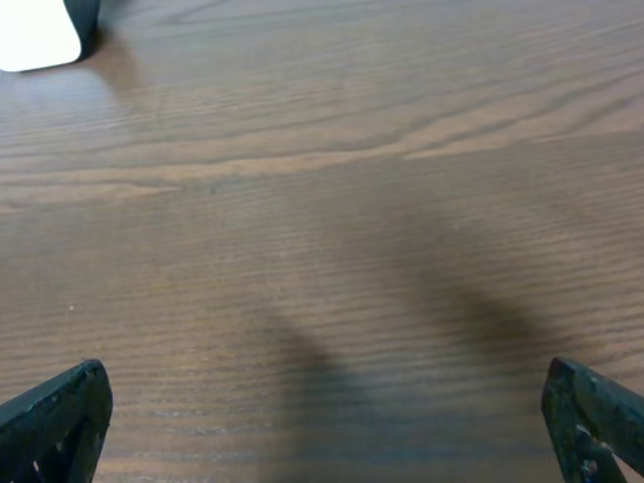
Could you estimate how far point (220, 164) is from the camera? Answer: The camera is 28.2 centimetres from point (220, 164).
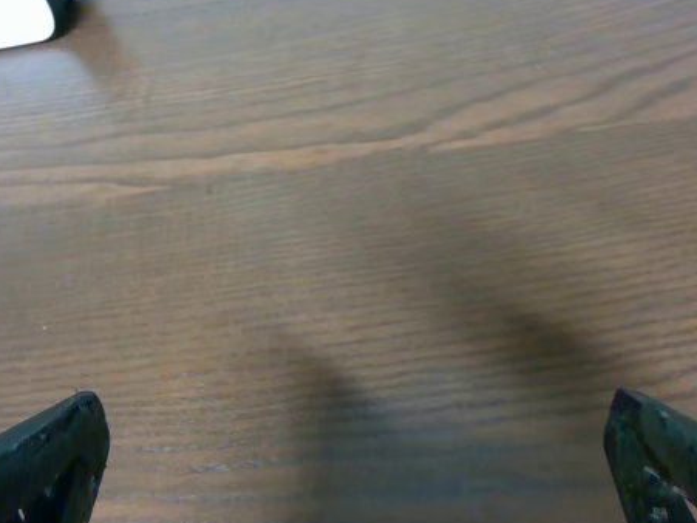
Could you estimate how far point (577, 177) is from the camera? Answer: The camera is 23.8 centimetres from point (577, 177).
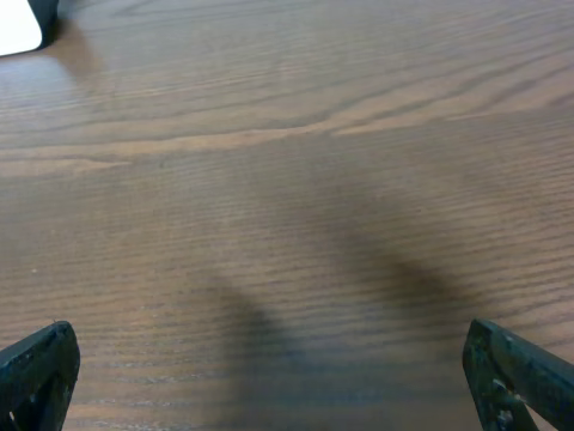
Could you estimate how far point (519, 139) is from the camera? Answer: The camera is 24.7 centimetres from point (519, 139).
